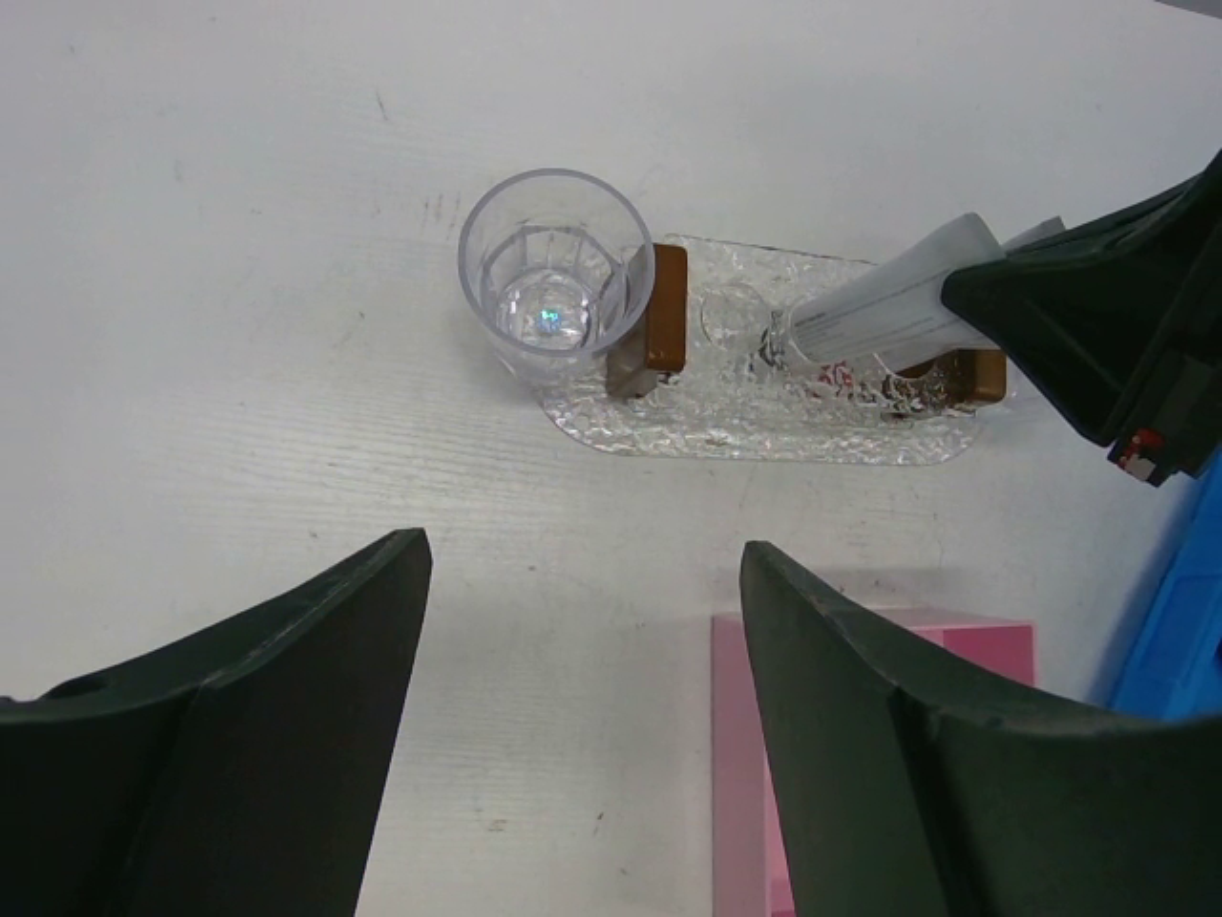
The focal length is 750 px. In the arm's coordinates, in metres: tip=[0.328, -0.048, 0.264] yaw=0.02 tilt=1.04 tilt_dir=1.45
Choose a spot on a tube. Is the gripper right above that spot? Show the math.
Tube: at (879, 308)
Going straight down, the gripper lands at: (488, 564)
Gap right in the picture ≈ 0.144 m
Gap up in the picture ≈ 0.104 m
Picture right, in the arm's axes = (cos(yaw), sin(yaw)) = (cos(0.02), sin(0.02)) = (1.000, 0.020)
Picture up, in the arm's axes = (-sin(yaw), cos(yaw)) = (-0.020, 1.000)
Move = gap right × picture right + gap up × picture up = 0.144 × (1.000, 0.020) + 0.104 × (-0.020, 1.000) = (0.142, 0.107) m
New position = tip + move = (0.328, -0.048) + (0.142, 0.107) = (0.470, 0.059) m
Length of the move = √(0.142² + 0.107²) = 0.178 m
Lined up (within 0.02 m)? 0.178 ≥ 0.02, so no
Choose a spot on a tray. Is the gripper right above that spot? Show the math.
Tray: at (745, 426)
Going straight down, the gripper lands at: (488, 564)
Gap right in the picture ≈ 0.142 m
Gap up in the picture ≈ 0.079 m
Picture right, in the arm's axes = (cos(yaw), sin(yaw)) = (cos(0.02), sin(0.02)) = (1.000, 0.020)
Picture up, in the arm's axes = (-sin(yaw), cos(yaw)) = (-0.020, 1.000)
Move = gap right × picture right + gap up × picture up = 0.142 × (1.000, 0.020) + 0.079 × (-0.020, 1.000) = (0.140, 0.082) m
New position = tip + move = (0.328, -0.048) + (0.140, 0.082) = (0.468, 0.034) m
Length of the move = √(0.140² + 0.082²) = 0.162 m
Lined up (within 0.02 m)? 0.162 ≥ 0.02, so no
